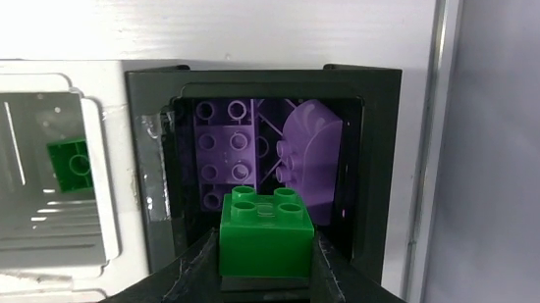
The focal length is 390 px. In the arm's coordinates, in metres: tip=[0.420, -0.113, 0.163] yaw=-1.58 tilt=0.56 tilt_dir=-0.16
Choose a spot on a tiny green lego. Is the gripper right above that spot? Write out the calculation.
Tiny green lego: at (267, 231)
Going straight down, the gripper lands at: (264, 238)
Offset right in the picture: about 0.000 m
Offset up in the picture: about 0.009 m
Picture right, in the arm's axes = (cos(yaw), sin(yaw)) = (cos(-1.58), sin(-1.58)) = (-0.009, -1.000)
Picture up, in the arm's axes = (-sin(yaw), cos(yaw)) = (1.000, -0.009)
Move = offset right * picture right + offset up * picture up = 0.000 * (-0.009, -1.000) + 0.009 * (1.000, -0.009) = (0.009, 0.000) m
Target = tip + move = (0.420, -0.113) + (0.009, 0.000) = (0.429, -0.113) m
Distance to move = sqrt(0.009^2 + 0.000^2) = 0.009 m
Lined up (within 0.02 m)? 0.009 < 0.02, so yes
